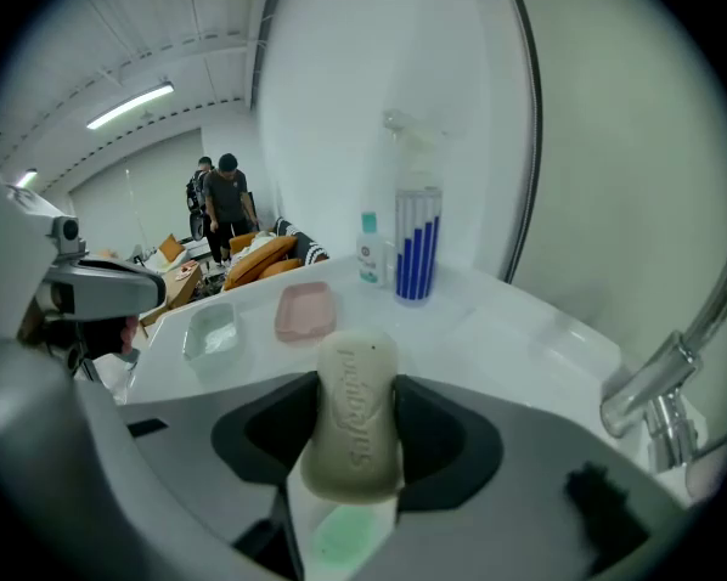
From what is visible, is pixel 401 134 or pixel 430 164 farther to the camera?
pixel 430 164

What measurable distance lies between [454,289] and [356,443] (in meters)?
0.248

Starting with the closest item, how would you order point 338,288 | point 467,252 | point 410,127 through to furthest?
point 410,127 < point 467,252 < point 338,288

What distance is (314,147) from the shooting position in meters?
0.595

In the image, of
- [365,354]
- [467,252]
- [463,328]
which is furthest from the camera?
[467,252]

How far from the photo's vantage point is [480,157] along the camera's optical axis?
18.3 centimetres

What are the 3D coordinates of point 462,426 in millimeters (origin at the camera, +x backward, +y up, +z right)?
(-47, -43, 32)

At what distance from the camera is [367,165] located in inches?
14.94

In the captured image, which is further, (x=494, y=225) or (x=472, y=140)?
(x=494, y=225)

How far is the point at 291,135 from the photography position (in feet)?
2.575

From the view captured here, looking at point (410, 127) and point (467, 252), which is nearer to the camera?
point (410, 127)

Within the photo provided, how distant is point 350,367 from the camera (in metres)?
0.096

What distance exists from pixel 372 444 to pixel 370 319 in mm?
192

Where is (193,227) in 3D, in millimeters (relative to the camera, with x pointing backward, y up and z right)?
(-2061, 929, -2565)

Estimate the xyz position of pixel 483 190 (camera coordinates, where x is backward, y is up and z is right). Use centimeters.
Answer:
(-20.3, 13.4, 16.3)

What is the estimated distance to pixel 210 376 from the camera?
168 mm

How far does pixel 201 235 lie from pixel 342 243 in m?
2.892

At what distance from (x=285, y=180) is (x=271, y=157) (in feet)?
2.279

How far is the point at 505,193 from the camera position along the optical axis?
0.740 feet

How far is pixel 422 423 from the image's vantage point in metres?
0.066

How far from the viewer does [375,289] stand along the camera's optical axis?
31.9cm

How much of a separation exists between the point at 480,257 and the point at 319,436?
0.310m

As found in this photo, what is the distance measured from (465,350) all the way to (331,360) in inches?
6.60
